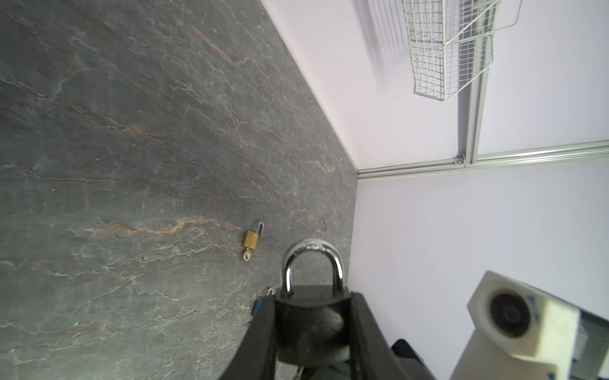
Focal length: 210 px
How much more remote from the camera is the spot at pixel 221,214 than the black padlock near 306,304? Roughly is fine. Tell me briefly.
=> Roughly 24 cm farther from the camera.
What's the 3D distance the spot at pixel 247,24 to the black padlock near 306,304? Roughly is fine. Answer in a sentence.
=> I get 47 cm.
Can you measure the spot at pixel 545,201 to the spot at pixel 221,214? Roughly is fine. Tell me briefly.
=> roughly 87 cm
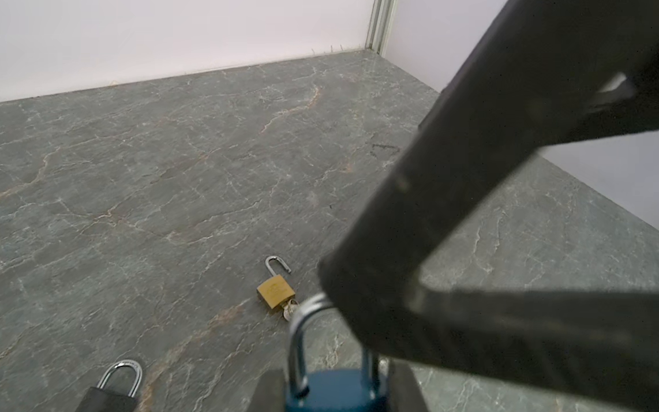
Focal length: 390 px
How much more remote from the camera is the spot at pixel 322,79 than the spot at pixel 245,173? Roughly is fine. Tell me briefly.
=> Roughly 22 cm farther from the camera.
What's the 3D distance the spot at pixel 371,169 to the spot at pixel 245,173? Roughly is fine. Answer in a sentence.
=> I get 16 cm.
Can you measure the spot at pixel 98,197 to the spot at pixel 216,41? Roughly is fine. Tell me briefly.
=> roughly 36 cm
